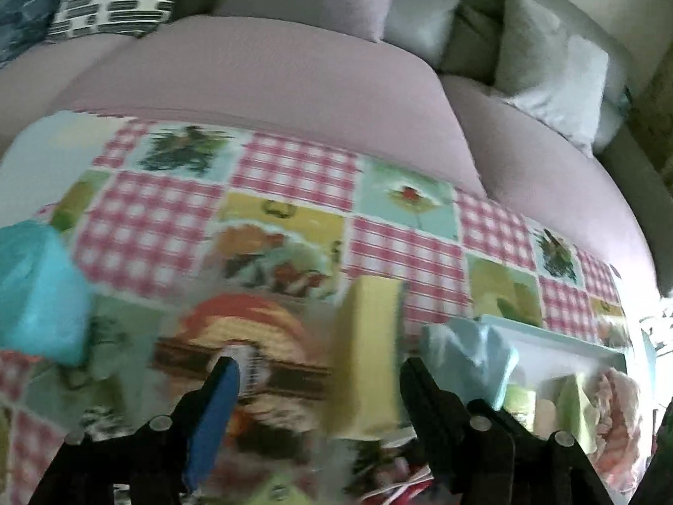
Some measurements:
* **the squashy sponge grasp width:** 0.038 m.
